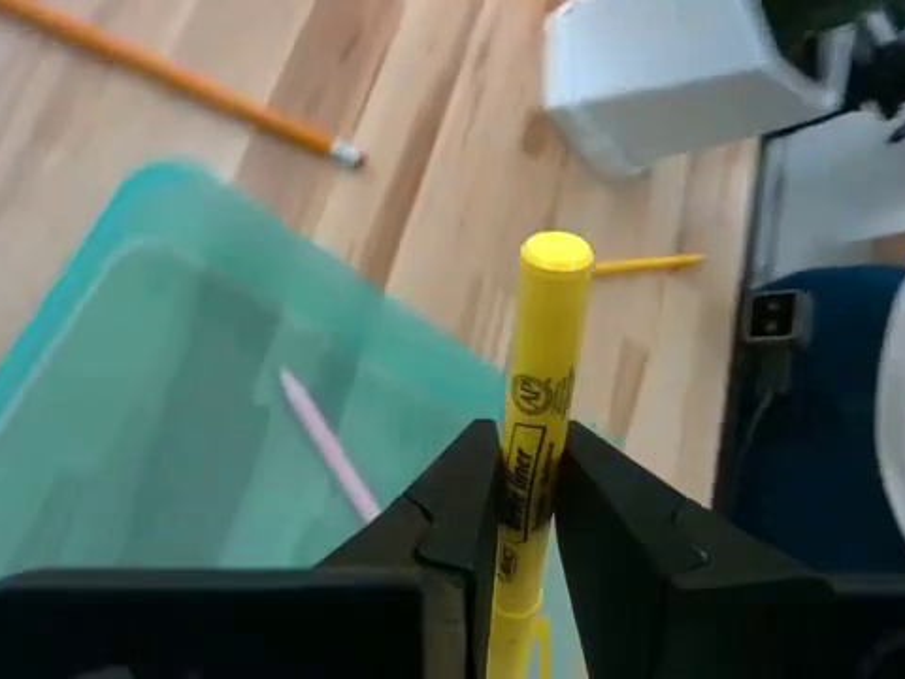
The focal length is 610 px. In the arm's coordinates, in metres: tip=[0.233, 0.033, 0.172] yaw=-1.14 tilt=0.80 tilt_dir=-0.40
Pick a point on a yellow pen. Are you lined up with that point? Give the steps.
Yellow pen: pixel (532, 406)
Going straight down, the gripper lands at: (236, 445)
Error right in the picture ≈ -0.015 m, ignoring height (the point only appears right of the landing spot because of the viewpoint)
Error up in the picture ≈ 0.007 m
Picture right, in the arm's axes = (cos(yaw), sin(yaw)) = (cos(-1.14), sin(-1.14)) = (0.418, -0.909)
Picture up, in the arm's axes = (-sin(yaw), cos(yaw)) = (0.909, 0.418)
Move = error right × picture right + error up × picture up = -0.015 × (0.418, -0.909) + 0.007 × (0.909, 0.418) = (0.000, 0.017) m
New position = tip + move = (0.233, 0.033) + (0.000, 0.017) = (0.233, 0.050) m
Distance to move = √(0.000² + 0.017²) = 0.017 m
Lined up (within 0.02 m)? 0.017 < 0.02, so yes
